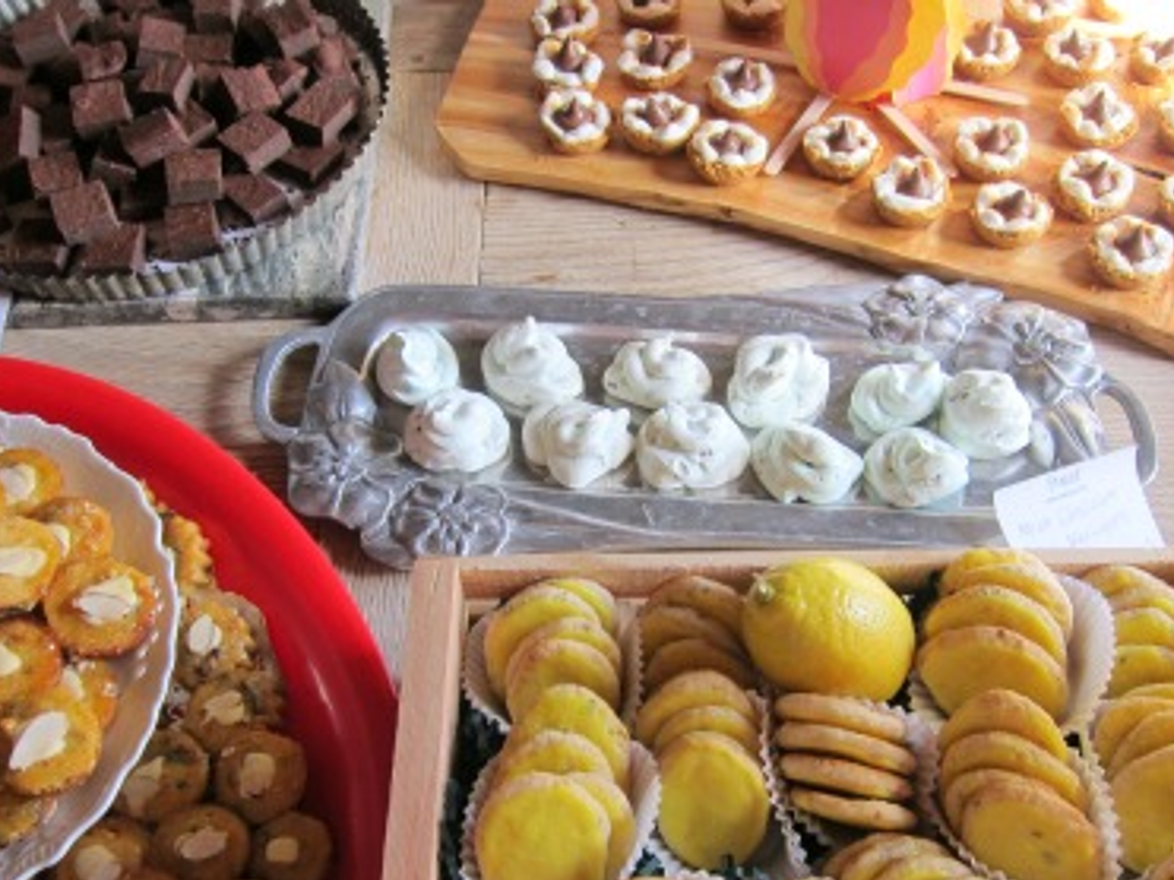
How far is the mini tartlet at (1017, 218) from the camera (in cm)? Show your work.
Edge pixels: (969, 215), (1054, 215)
Real size ~ 9.5 cm
Size in pixels = 1054 - 969 = 85 px
Focal length ~ 1360 px
Depth = focal length * real size / size in pixels = 1360 * 9.5 / 85 = 152.0 cm
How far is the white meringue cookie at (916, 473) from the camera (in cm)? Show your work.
Edge pixels: (863, 467), (969, 467)
Real size ~ 10.2 cm
Size in pixels = 969 - 863 = 106 px
Depth = focal length * real size / size in pixels = 1360 * 10.2 / 106 = 130.9 cm
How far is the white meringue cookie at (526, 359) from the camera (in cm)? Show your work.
Edge pixels: (484, 385), (568, 351)
Real size ~ 9.3 cm
Size in pixels = sqrt((568 - 484)**2 + (385 - 351)**2) = 91 px
Depth = focal length * real size / size in pixels = 1360 * 9.3 / 91 = 139.0 cm
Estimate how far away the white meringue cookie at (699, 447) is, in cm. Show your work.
Edge pixels: (635, 446), (750, 446)
Real size ~ 11.3 cm
Size in pixels = 750 - 635 = 115 px
Depth = focal length * real size / size in pixels = 1360 * 11.3 / 115 = 133.6 cm
